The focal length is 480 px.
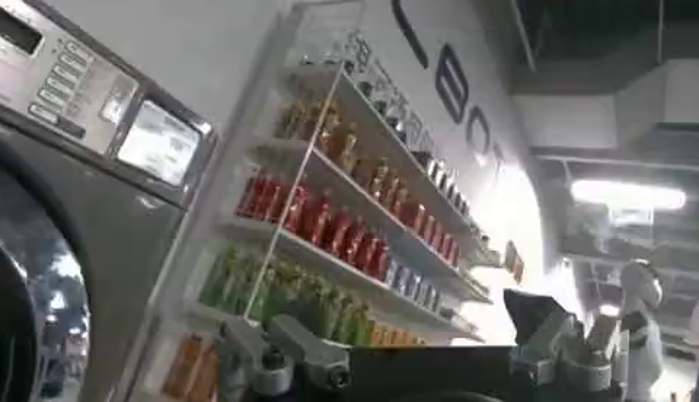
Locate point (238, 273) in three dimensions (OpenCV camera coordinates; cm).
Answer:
(-40.1, 26.2, 181.3)

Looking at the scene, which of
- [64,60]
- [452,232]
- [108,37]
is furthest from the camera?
[452,232]

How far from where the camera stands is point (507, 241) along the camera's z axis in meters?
5.298

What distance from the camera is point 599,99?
4283mm

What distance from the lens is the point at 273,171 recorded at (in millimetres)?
1935

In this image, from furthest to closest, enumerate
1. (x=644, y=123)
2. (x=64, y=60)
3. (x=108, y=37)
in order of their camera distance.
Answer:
(x=644, y=123)
(x=108, y=37)
(x=64, y=60)

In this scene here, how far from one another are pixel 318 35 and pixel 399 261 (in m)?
1.423

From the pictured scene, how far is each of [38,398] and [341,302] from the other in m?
1.771

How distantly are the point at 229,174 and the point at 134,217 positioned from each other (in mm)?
1210

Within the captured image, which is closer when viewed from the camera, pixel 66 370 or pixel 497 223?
pixel 66 370

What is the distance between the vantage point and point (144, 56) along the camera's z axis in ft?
5.191

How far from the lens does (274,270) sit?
74.38 inches

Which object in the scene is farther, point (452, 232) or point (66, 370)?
point (452, 232)

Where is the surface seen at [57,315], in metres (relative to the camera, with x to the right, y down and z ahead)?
(-0.344, 0.135, 0.605)

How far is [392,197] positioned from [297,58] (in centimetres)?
82.0

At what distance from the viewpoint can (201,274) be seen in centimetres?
185.1

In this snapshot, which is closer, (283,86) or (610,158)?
(283,86)

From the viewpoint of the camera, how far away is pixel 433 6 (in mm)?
3149

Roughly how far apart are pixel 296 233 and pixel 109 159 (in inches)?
52.86

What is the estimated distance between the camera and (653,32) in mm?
4230

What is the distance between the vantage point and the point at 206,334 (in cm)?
175.1

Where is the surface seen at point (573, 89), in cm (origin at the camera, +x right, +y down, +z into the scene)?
(214.0, -106.3, 440.1)

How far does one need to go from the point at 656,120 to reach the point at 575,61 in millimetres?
1203
